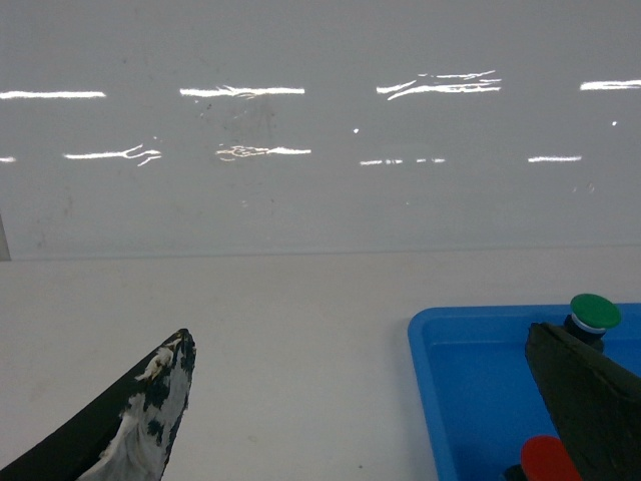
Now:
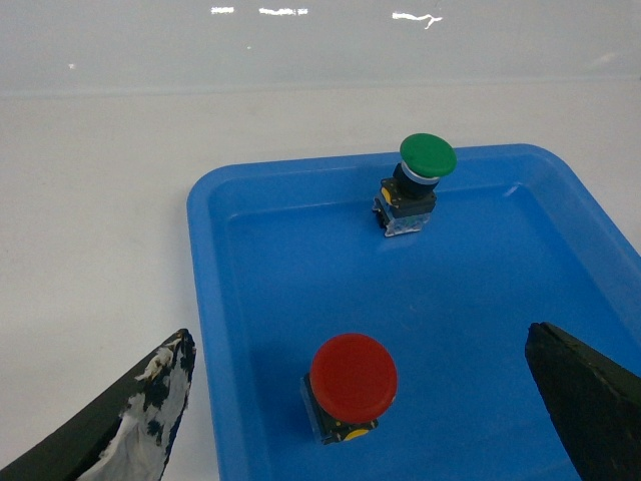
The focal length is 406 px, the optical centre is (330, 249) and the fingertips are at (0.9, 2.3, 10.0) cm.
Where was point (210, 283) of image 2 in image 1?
[429, 391]
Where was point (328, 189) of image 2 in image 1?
[506, 330]
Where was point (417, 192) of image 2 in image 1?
[586, 339]
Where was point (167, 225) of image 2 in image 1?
[388, 346]
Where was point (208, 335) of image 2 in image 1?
[432, 429]
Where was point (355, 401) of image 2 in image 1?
out of view
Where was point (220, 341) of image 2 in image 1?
[441, 435]
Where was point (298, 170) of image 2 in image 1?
[484, 314]
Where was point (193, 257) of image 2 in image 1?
[415, 370]
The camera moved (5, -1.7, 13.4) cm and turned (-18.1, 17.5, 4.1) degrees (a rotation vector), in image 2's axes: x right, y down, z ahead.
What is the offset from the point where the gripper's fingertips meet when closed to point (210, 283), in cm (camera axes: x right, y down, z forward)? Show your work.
Same point in image 1: (429, 391)
Lens distortion: small
With the camera's turn undone = (429, 391) rotated by (18.1, -17.5, -4.1) degrees = (305, 252)
Disparity in x = 305 - 210 = 95 px
Pixels from centre = 305 - 330 = -25 px
Depth = (focal length * move right - pixels from centre * move ahead) / disparity = (406 * 5 - (-25) * 13.4) / 95 = (2030 - (-335)) / 95 = 2365 / 95 = 24.9 cm
Right of the camera = (x - centre x) * depth / focal length = (210 - 330) * 24.9 / 406 = -7.4 cm
Down from the camera = (y - centre y) * depth / focal length = (283 - 249) * 24.9 / 406 = 2.1 cm
From the fingertips = (right, down, depth) - fingertips = (-7.4, 2.1, 24.9) - (0.9, 2.3, 10.0) = (-8.3, -0.2, 14.9) cm
Between the fingers? no
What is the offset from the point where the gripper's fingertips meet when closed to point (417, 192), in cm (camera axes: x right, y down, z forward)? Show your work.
Same point in image 1: (586, 339)
Lens distortion: small, but there's too little parallax to triangulate reliably
Depth by eye: about 28.5 cm
Right of the camera = (x - centre x) * depth / focal length = (417 - 330) * 28.5 / 406 = 6.1 cm
Down from the camera = (y - centre y) * depth / focal length = (192 - 249) * 28.5 / 406 = -4.0 cm
From the fingertips = (right, down, depth) - fingertips = (6.1, -4.0, 28.5) - (0.9, 2.3, 10.0) = (5.2, -6.3, 18.5) cm
Between the fingers? no
